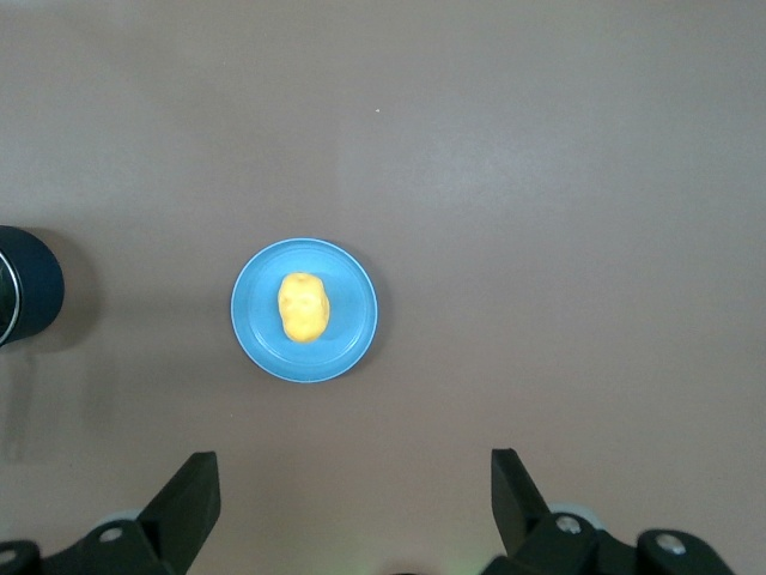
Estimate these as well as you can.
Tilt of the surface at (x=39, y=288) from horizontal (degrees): 88°
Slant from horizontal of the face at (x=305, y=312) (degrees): 9°
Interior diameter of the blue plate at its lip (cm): 18.3cm
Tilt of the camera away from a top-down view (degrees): 8°
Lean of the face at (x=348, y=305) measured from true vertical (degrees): 85°
